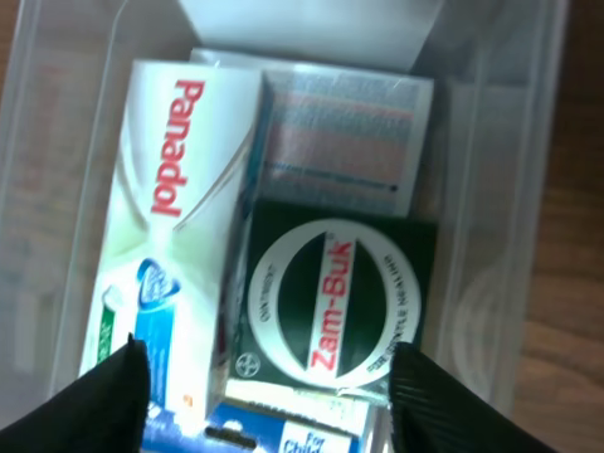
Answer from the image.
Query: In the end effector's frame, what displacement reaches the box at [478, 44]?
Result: right 4 inches, then up 3 inches, then forward 5 inches
